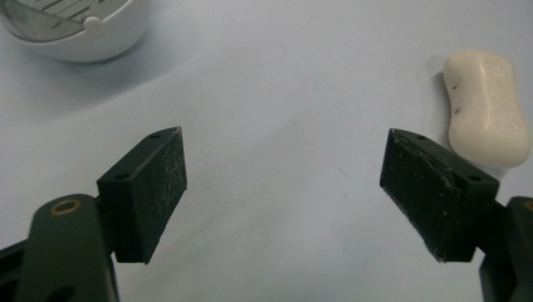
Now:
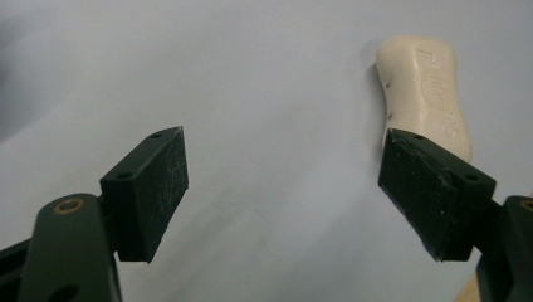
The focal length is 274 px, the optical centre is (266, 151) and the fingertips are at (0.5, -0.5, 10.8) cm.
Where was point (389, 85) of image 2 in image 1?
[456, 87]
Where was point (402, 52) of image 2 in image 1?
[471, 61]
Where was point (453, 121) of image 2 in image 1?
[515, 117]
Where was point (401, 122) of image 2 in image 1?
[469, 115]
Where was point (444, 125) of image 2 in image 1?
[508, 119]
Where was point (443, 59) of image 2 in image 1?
[505, 70]
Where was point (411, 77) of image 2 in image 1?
[479, 80]
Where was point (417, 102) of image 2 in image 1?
[485, 99]
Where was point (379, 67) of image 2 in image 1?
[446, 73]
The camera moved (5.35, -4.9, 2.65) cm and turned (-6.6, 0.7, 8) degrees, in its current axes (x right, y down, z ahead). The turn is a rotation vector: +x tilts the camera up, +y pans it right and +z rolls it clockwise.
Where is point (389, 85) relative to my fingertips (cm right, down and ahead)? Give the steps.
Same point in image 1: (456, 87)
Lens distortion: small
With the camera's turn undone = (456, 87) rotated by (6.6, -0.7, -8) degrees = (445, 27)
Shift in y = 27 − 85 = -58 px
Pixels from centre = 27 − 151 = -124 px
Depth = (focal length × move down − pixels from centre × move ahead) ÷ shift = (274 × (-4.9) − (-124) × 2.65) ÷ (-58) = (-1342.6 − (-328.6)) ÷ (-58) = -1014 ÷ (-58) = 17.5 cm
Right of the camera = (x − centre x) × depth ÷ focal length = (389 − 266) × 17.5 ÷ 274 = 7.9 cm
Down from the camera = (y − centre y) × depth ÷ focal length = (85 − 151) × 17.5 ÷ 274 = -4.2 cm
From the fingertips = (right, down, depth) − fingertips = (7.9, -4.2, 17.5) − (0.5, -0.5, 10.8) = (7.4, -3.7, 6.7) cm
Between the fingers? no
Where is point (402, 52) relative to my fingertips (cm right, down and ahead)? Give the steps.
Same point in image 1: (471, 61)
Lens distortion: small
With the camera's turn undone = (471, 61) rotated by (6.6, -0.7, -8) degrees = (459, -4)
Shift in x = 459 − 402 = 57 px
Pixels from centre = 459 − 266 = 193 px
Depth = (focal length × move right − pixels from centre × move ahead) ÷ shift = (274 × 5.35 − 193 × 2.65) ÷ 57 = (1465.9 − 511.45) ÷ 57 = 954.45 ÷ 57 = 16.7 cm
Right of the camera = (x − centre x) × depth ÷ focal length = (402 − 266) × 16.7 ÷ 274 = 8.3 cm
Down from the camera = (y − centre y) × depth ÷ focal length = (52 − 151) × 16.7 ÷ 274 = -6.0 cm
From the fingertips = (right, down, depth) − fingertips = (8.3, -6.0, 16.7) − (0.5, -0.5, 10.8) = (7.8, -5.5, 5.9) cm
Between the fingers? no
